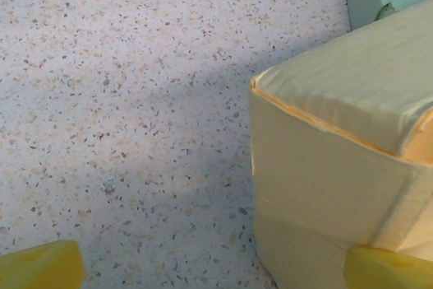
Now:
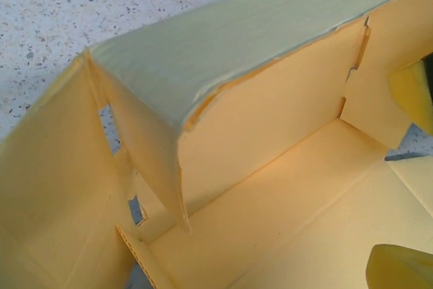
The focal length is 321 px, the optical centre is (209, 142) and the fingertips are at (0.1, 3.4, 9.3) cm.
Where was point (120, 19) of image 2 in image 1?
[195, 43]
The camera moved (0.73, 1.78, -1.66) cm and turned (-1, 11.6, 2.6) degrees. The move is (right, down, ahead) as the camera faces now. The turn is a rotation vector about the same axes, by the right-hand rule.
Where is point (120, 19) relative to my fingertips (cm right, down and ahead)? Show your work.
Match in image 1: (195, 43)
Lens distortion: small
With the camera's turn undone = (195, 43) rotated by (1, -11.6, -2.6) degrees = (123, 36)
Disparity in y = 36 - 19 = 17 px
Pixels from centre = 36 - 142 = -106 px
Depth = (focal length * move down - pixels from centre * move ahead) / disparity = (321 * 1.78 - (-106) * (-1.66)) / 17 = (571.38 - 175.96) / 17 = 395.42 / 17 = 23.3 cm
Right of the camera = (x - centre x) * depth / focal length = (120 - 209) * 23.3 / 321 = -6.5 cm
Down from the camera = (y - centre y) * depth / focal length = (19 - 142) * 23.3 / 321 = -8.9 cm
Offset = (right, down, depth) - fingertips = (-6.5, -8.9, 23.3) - (0.1, 3.4, 9.3) = (-6.6, -12.3, 14.0) cm
Between the fingers? no
